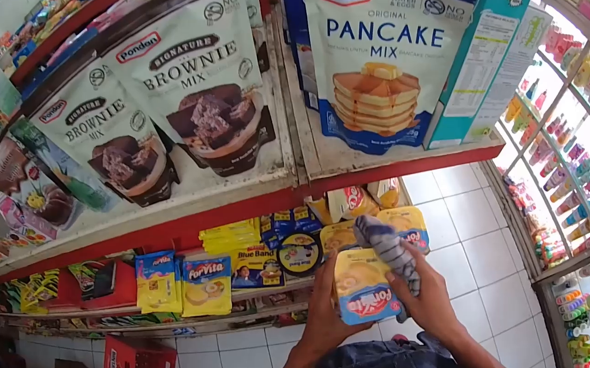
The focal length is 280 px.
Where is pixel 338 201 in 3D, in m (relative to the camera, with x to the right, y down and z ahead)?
(0.084, 0.034, 0.537)

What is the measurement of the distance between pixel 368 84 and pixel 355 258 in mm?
274

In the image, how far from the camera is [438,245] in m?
1.432

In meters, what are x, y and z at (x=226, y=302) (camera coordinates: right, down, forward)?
(-0.167, 0.269, 0.602)

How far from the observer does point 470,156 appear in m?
0.258

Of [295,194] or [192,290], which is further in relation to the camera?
[192,290]

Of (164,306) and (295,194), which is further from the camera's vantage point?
(164,306)

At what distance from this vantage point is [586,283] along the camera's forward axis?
813mm

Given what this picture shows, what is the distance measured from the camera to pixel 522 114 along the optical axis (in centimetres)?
111.9

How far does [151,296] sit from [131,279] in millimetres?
78

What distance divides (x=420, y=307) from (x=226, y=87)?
375mm

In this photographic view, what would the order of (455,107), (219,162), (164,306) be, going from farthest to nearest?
(164,306)
(219,162)
(455,107)

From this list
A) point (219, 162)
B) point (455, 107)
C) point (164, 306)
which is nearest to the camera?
point (455, 107)

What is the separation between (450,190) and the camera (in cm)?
154.9

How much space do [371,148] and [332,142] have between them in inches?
1.64

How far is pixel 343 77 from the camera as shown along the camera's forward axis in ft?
0.714

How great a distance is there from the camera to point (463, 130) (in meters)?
0.241

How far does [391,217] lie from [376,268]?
217 mm

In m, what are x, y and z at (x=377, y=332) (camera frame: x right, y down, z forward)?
(0.395, 0.751, 1.241)

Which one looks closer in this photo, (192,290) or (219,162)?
(219,162)

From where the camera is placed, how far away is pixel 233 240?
638 mm

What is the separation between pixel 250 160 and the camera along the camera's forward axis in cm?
28.1

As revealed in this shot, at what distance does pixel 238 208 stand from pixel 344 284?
0.632ft
